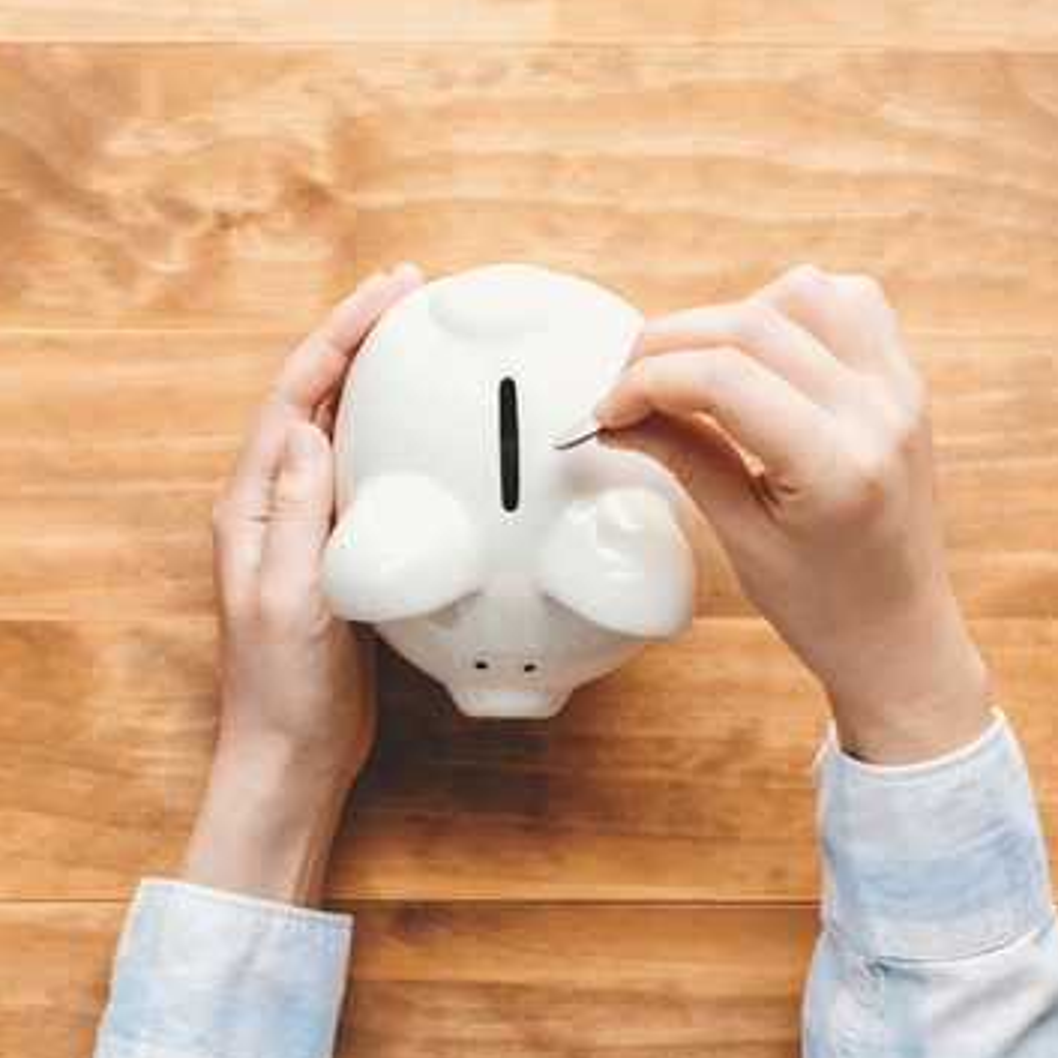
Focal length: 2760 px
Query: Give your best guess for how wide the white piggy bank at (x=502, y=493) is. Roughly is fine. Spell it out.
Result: eleven centimetres
